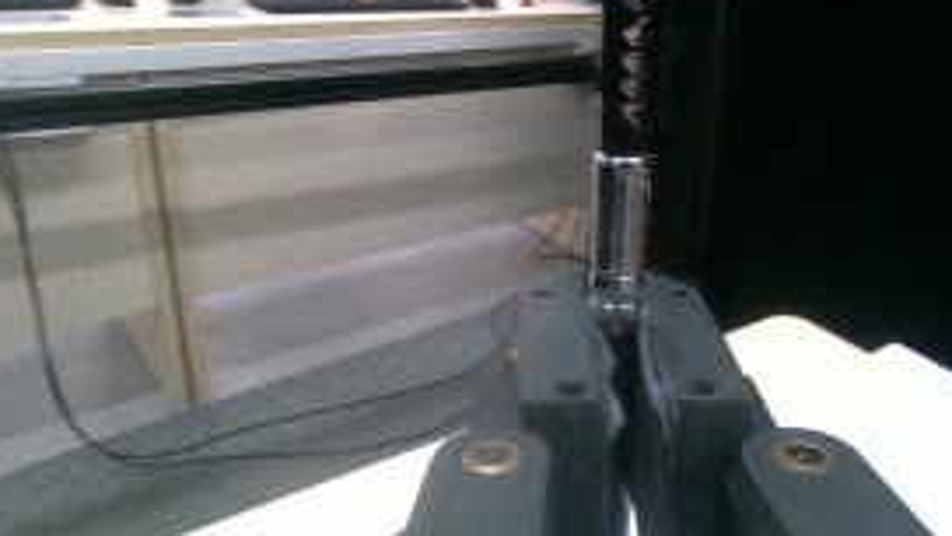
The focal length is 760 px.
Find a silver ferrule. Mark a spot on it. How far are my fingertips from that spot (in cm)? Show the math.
Where the fingertips would meet: pixel (603, 331), depth: about 11.2 cm
Silver ferrule: pixel (621, 173), depth: about 8.6 cm
Ahead = object depth - fingertip depth = 8.6 - 11.2 = -2.6 cm
Right of the fingertips: about 0.0 cm
Down from the fingertips: about -1.9 cm
Distance = sqrt(ahead^2 + right^2 + down^2) = sqrt((-2.6)^2 + 0.0^2 + (-1.9)^2) = 3.2 cm
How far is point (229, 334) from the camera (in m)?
1.608
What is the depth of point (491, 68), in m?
1.124
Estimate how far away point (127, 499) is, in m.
1.290
